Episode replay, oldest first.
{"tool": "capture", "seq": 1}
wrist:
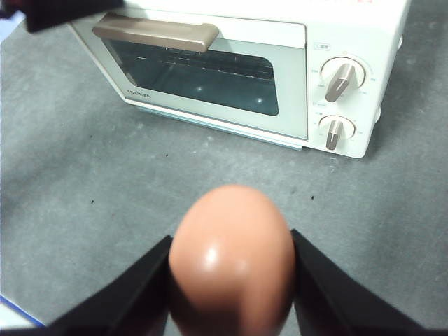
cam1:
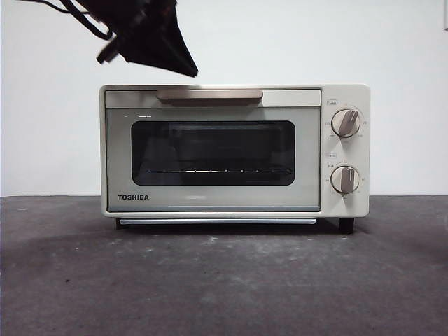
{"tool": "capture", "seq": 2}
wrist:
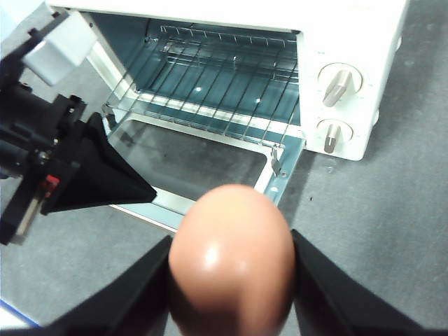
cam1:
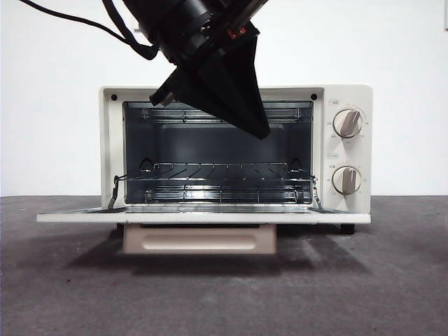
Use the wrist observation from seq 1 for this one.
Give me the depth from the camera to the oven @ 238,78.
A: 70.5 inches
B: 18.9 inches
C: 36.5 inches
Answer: B
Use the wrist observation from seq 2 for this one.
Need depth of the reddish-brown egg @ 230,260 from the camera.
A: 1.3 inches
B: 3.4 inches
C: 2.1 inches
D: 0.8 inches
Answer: B
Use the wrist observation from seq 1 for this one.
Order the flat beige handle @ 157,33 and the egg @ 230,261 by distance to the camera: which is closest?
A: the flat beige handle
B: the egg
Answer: B
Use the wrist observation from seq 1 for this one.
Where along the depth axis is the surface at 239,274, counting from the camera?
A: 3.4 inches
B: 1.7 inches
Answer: A
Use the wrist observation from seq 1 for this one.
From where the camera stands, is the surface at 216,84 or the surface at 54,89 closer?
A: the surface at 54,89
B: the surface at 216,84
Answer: B
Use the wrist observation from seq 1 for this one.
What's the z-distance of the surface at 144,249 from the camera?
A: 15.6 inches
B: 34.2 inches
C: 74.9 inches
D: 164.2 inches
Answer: A
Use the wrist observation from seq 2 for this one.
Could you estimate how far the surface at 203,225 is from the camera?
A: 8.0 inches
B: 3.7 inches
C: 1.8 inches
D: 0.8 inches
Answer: B
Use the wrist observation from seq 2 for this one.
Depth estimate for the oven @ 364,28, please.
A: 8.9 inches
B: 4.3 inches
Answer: A
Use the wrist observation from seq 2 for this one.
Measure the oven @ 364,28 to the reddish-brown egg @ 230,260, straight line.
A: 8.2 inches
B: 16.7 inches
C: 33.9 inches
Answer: A
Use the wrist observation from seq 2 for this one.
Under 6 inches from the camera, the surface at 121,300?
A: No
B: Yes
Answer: B
